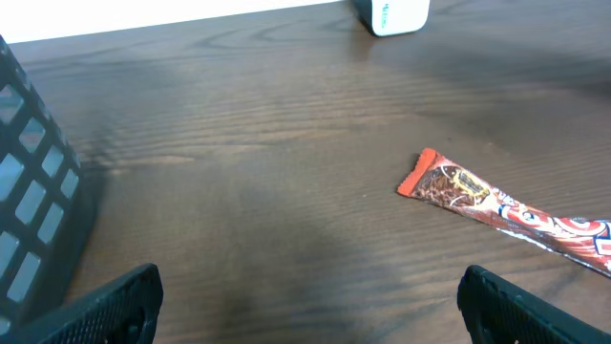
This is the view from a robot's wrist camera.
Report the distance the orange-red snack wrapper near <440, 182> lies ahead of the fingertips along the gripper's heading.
Estimated 15.4 cm.
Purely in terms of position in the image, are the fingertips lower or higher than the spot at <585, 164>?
The fingertips are lower in the image.
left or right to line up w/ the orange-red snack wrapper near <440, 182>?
Right, that's it.
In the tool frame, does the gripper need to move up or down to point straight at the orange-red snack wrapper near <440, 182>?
It's down in the gripper's frame.
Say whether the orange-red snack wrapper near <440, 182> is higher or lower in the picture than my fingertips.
In the picture, the orange-red snack wrapper near <440, 182> appears higher than the fingertips.
